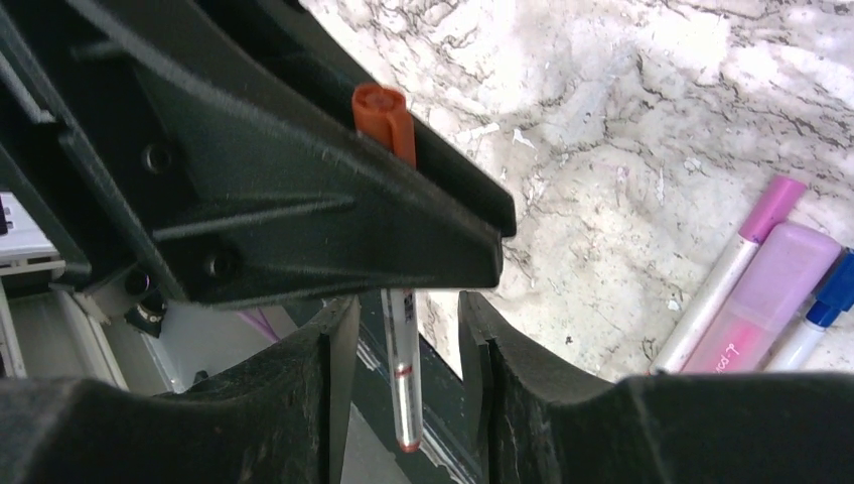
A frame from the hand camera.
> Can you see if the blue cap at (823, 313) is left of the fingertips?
no
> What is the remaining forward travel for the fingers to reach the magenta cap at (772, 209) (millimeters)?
51 mm forward.
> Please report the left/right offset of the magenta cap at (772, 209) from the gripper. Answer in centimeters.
That's 15.9 cm right.
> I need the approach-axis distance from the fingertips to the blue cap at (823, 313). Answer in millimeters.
Around 12 mm forward.
